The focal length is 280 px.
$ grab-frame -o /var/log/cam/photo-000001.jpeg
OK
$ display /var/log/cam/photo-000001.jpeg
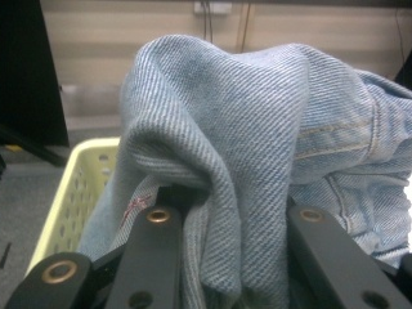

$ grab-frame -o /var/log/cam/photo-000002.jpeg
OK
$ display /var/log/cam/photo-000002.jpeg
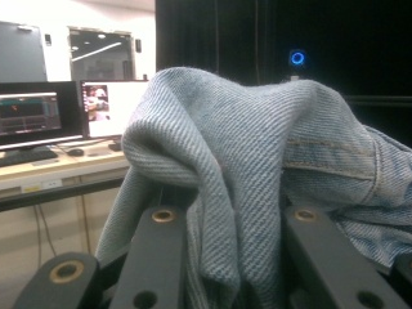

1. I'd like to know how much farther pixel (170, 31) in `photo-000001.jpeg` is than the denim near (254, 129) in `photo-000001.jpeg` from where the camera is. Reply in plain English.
Something like 1.207 m.
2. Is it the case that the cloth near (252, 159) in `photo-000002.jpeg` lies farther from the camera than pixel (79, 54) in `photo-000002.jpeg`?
no
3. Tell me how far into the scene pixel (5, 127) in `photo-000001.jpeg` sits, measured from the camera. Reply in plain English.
Maybe 1.088 m.
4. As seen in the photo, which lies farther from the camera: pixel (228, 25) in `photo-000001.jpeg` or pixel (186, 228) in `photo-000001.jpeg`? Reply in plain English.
Pixel (228, 25) in `photo-000001.jpeg`, by depth.
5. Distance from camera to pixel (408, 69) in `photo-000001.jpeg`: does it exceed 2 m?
no
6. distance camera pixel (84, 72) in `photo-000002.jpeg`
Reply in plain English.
Roughly 4.201 m.
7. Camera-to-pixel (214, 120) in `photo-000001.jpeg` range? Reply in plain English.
The depth is 0.075 m.
